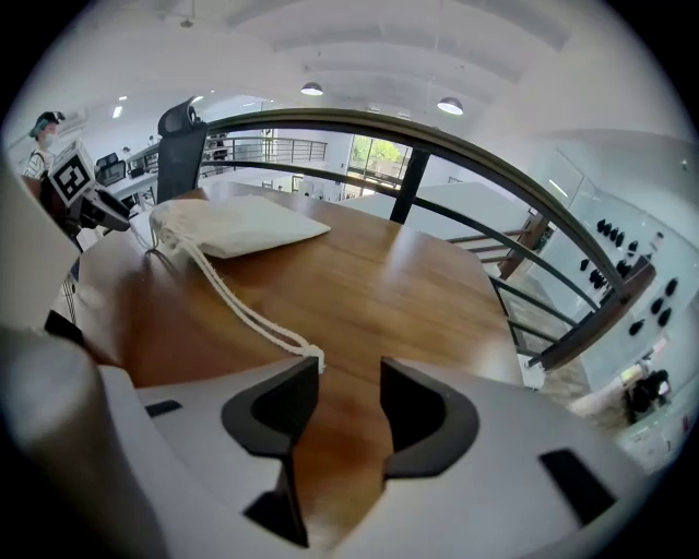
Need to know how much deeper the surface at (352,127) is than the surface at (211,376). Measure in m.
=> 0.317m
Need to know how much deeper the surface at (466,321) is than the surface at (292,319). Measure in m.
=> 0.038m
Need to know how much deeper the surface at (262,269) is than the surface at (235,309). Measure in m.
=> 0.054m
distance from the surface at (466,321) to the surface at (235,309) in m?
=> 0.317m
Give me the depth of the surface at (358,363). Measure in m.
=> 0.153m
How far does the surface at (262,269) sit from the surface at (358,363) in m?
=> 0.179m
